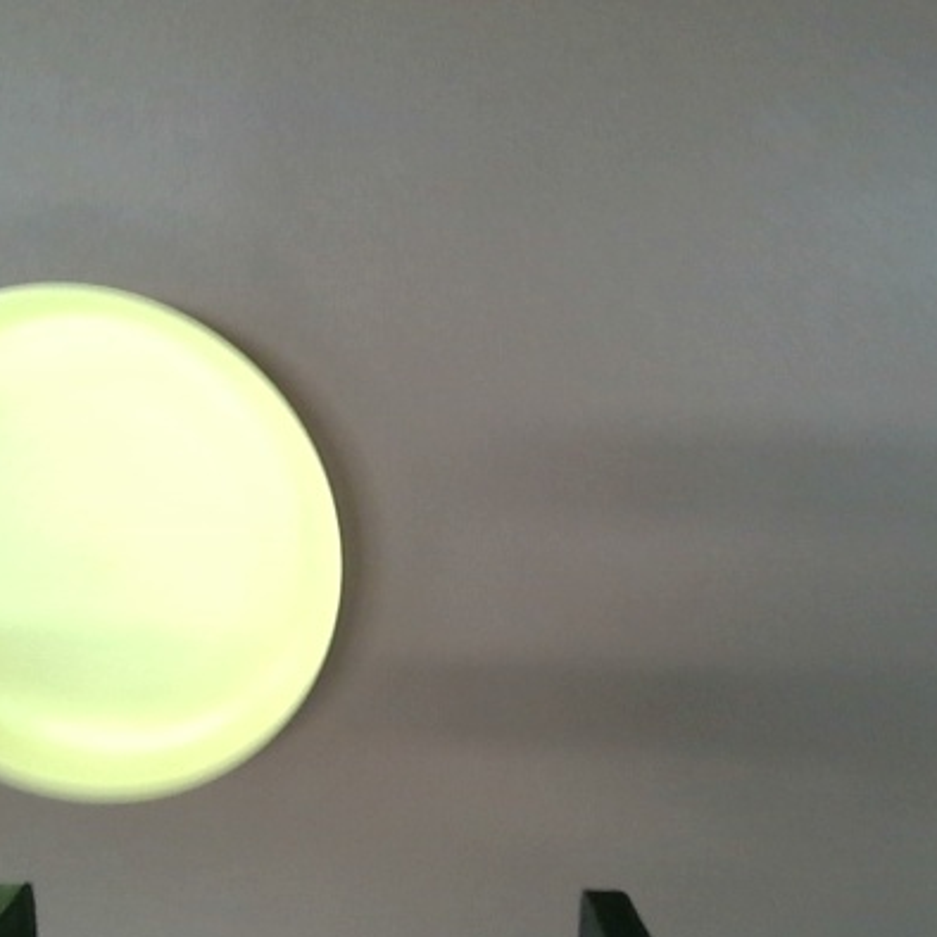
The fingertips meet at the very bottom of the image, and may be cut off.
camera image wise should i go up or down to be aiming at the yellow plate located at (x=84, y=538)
Up.
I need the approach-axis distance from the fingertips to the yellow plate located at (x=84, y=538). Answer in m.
Roughly 0.179 m.
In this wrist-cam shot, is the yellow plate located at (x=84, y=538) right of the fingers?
No.
